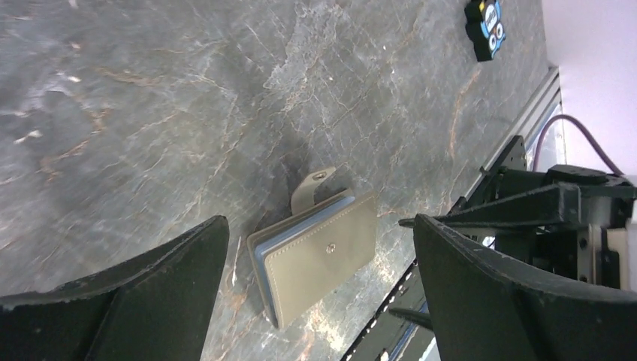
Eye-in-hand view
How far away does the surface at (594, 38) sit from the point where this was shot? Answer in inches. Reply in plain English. The distance from the camera to the surface at (594, 38) is 20.9 inches.
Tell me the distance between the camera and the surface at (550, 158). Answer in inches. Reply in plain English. The surface at (550, 158) has a depth from the camera of 24.4 inches.
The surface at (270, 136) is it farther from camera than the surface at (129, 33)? yes
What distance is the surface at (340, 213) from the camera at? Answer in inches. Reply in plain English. The distance between the lens and the surface at (340, 213) is 9.1 inches.
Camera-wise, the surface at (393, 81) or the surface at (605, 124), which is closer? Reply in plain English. Of the surface at (393, 81) and the surface at (605, 124), the lower depth value goes to the surface at (393, 81).
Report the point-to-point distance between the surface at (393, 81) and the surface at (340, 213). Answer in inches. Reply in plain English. The Euclidean distance from the surface at (393, 81) to the surface at (340, 213) measures 5.9 inches.
